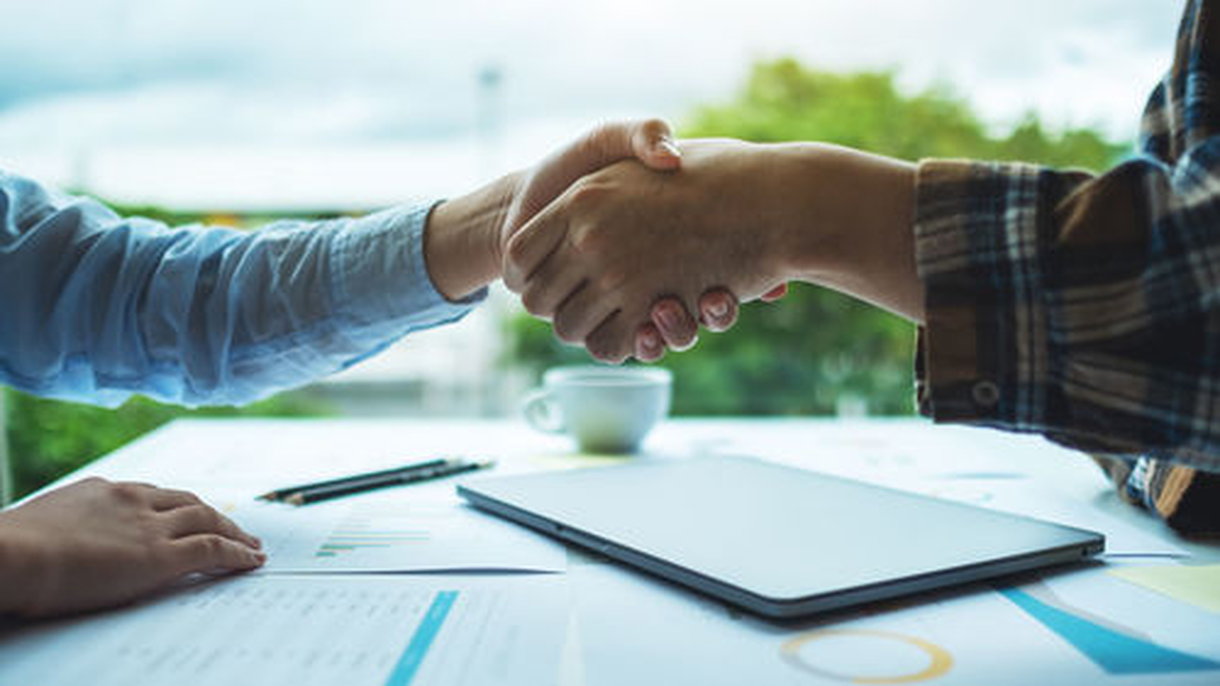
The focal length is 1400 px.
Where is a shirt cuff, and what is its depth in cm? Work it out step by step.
Pixel: (979, 294)
Endpoints: (972, 162), (989, 426)
Size in the image = √((989 - 972)² + (426 - 162)²) = 265 px
Physical size ≈ 12.4 cm
Depth = focal length × physical size / size in the image = 1400 × 12.4 / 265 = 65.5 cm
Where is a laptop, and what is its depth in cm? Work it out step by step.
Pixel: (777, 530)
Endpoints: (459, 491), (1094, 555)
Size in the image = √((1094 - 459)² + (555 - 491)²) = 638 px
Physical size ≈ 31.0 cm
Depth = focal length × physical size / size in the image = 1400 × 31.0 / 638 = 68.0 cm
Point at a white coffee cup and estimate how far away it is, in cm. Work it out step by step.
Pixel: (601, 404)
Endpoints: (523, 408), (667, 401)
Size in the image = √((667 - 523)² + (408 - 401)²) = 144 px
Physical size ≈ 9.8 cm
Depth = focal length × physical size / size in the image = 1400 × 9.8 / 144 = 95.3 cm
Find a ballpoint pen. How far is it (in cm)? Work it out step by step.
Pixel: (374, 479)
Endpoints: (259, 499), (494, 462)
Size in the image = √((494 - 259)² + (499 - 462)²) = 238 px
Physical size ≈ 14.1 cm
Depth = focal length × physical size / size in the image = 1400 × 14.1 / 238 = 82.9 cm
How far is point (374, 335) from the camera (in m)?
0.91
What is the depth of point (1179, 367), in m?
0.62
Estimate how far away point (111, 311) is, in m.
0.88
